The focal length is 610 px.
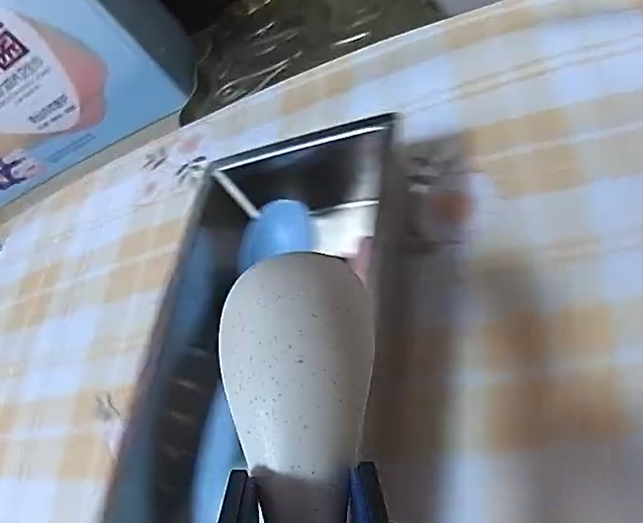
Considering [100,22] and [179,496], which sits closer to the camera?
[179,496]

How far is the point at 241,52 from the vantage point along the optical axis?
490mm

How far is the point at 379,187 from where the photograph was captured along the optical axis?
0.732ft

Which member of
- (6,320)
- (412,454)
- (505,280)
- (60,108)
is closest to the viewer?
(412,454)

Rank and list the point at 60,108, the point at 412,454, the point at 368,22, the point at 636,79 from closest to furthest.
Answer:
the point at 412,454 < the point at 636,79 < the point at 368,22 < the point at 60,108

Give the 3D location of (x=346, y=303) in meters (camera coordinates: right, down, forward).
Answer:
(0.006, 0.010, 0.143)

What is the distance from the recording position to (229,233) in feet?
0.912

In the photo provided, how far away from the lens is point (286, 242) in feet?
0.840

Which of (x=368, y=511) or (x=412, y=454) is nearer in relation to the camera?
(x=368, y=511)

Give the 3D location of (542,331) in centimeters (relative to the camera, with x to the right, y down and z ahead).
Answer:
(7.7, 2.3, 20.2)

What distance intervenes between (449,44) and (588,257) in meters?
0.154

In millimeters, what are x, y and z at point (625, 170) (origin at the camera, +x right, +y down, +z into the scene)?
(121, -39, 223)

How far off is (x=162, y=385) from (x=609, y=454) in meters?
0.162

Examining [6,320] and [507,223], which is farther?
[6,320]

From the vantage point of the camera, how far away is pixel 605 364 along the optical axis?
7.27 inches

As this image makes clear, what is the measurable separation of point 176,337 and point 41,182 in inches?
15.65

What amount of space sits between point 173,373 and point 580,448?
15.2cm

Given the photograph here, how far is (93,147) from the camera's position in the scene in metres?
0.516

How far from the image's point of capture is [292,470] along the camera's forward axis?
11.5 cm

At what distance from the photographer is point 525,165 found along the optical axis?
0.813 feet

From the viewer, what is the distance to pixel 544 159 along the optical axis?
0.245 meters

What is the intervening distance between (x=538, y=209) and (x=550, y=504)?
0.380ft

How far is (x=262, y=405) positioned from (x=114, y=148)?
17.33 inches
